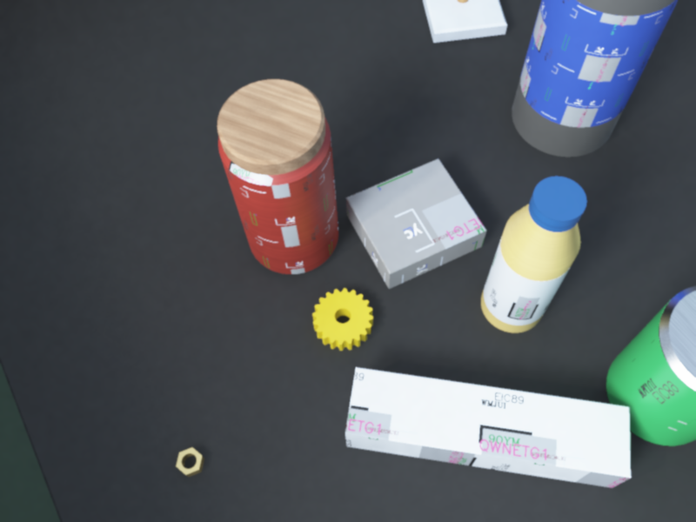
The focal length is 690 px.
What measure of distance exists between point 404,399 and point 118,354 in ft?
0.72

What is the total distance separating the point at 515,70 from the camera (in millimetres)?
634

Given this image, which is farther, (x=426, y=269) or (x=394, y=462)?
(x=426, y=269)

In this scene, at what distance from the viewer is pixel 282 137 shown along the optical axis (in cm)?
42.0

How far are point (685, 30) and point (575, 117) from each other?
0.20 meters

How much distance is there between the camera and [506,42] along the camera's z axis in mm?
650

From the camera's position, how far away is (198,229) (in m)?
0.57

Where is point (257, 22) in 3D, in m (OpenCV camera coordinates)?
(-0.087, -0.231, 0.671)

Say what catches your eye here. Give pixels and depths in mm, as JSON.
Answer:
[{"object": "bottle", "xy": [534, 255], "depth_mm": 420}, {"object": "nut", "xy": [184, 458], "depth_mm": 477}, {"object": "box", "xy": [414, 223], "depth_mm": 532}]

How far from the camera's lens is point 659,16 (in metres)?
0.46

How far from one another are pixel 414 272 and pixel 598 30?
0.21 m

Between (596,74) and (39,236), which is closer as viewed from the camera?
(596,74)

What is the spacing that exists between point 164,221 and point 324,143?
194 mm

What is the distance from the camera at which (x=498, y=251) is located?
459mm

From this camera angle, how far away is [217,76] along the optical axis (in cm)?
64.1

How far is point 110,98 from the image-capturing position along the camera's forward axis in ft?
2.08

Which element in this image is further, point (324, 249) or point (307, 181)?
point (324, 249)

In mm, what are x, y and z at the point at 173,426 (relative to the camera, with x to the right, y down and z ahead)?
(-124, 118, 493)
